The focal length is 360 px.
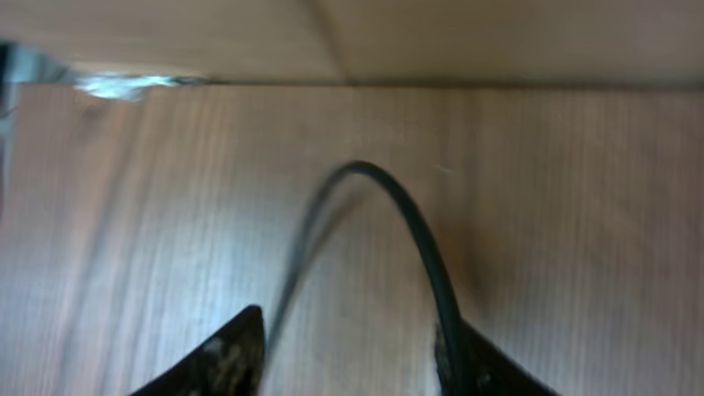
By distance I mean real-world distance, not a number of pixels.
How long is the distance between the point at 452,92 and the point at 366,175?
5.4cm

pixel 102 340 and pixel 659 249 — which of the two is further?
pixel 102 340

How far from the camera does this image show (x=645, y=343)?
14.0 centimetres

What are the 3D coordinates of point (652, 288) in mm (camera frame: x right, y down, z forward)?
(119, 36, 141)

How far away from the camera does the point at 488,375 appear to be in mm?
61

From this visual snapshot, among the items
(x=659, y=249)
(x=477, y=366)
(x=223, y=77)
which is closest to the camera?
(x=477, y=366)

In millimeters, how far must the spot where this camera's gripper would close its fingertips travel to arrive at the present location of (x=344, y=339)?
74

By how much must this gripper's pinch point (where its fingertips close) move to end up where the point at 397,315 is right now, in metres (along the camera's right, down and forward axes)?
(0.021, 0.018, 0.064)

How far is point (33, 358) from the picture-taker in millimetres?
196

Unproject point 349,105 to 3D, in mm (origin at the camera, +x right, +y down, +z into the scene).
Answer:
(-2, -45, 170)

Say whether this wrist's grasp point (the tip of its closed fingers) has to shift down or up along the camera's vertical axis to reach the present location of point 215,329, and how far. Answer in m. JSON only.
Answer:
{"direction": "down", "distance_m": 0.030}

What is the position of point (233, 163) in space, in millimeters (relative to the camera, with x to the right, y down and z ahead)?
(-60, -18, 180)

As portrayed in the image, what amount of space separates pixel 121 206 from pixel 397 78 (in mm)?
159

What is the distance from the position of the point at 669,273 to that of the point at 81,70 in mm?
289

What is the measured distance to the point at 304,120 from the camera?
0.570 feet

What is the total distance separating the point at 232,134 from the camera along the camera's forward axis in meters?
0.181

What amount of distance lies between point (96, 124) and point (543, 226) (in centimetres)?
23.5

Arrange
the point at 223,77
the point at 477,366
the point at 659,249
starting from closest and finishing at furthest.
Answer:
the point at 477,366, the point at 659,249, the point at 223,77

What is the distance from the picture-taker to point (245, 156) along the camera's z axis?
17.9cm

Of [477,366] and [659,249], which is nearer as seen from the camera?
[477,366]

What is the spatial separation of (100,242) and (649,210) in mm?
262

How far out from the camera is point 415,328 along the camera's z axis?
15.7cm

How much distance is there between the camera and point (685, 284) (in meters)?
0.139

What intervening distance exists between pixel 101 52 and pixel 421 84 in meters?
0.147

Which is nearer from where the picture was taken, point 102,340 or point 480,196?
point 480,196

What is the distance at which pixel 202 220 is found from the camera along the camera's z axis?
0.592 ft

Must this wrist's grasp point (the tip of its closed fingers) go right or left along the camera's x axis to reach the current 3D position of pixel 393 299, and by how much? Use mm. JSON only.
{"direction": "right", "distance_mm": 19}
